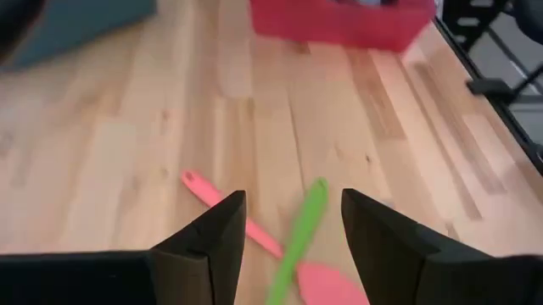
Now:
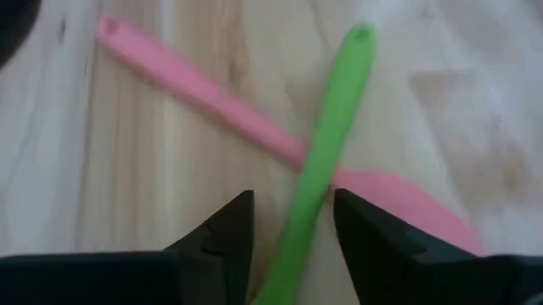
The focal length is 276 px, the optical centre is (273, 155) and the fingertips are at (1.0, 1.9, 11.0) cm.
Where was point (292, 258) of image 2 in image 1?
out of view
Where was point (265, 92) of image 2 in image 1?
[265, 212]
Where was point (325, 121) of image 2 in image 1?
[295, 235]
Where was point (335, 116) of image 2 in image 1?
[301, 233]
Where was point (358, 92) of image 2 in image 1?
[315, 219]
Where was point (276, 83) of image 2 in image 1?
[271, 205]
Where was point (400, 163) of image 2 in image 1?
[340, 262]
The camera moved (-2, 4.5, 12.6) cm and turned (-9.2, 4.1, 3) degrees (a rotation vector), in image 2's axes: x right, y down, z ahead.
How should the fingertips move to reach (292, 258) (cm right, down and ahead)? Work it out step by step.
Match in image 1: out of view, so can't triangulate
Depth ≈ 10.1 cm
Right of the camera = (x − centre x) × depth / focal length = (292 − 273) × 10.1 / 276 = 0.7 cm
Down from the camera = (y − centre y) × depth / focal length = (258 − 155) × 10.1 / 276 = 3.8 cm
From the fingertips = (right, down, depth) − fingertips = (0.7, 3.8, 10.1) − (1.0, 1.9, 11.0) = (-0.3, 1.9, -0.9) cm
Between the fingers? maybe
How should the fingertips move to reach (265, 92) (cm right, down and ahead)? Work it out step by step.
Match in image 1: (265, 212)
Lens distortion: small
Without the rotation = (265, 212) rotated by (9.2, -4.1, -3) degrees = (247, 168)
Shift in y = 168 − 92 = 76 px
Pixels from centre = 168 − 155 = 13 px
Depth = (focal length × move down − pixels from centre × move ahead) / shift = (276 × 4.5 − 13 × 12.6) / 76 = (1242 − 163.8) / 76 = 1078.2 / 76 = 14.2 cm
Right of the camera = (x − centre x) × depth / focal length = (265 − 273) × 14.2 / 276 = -0.4 cm
Down from the camera = (y − centre y) × depth / focal length = (92 − 155) × 14.2 / 276 = -3.2 cm
From the fingertips = (right, down, depth) − fingertips = (-0.4, -3.2, 14.2) − (1.0, 1.9, 11.0) = (-1.4, -5.1, 3.2) cm
Between the fingers? no
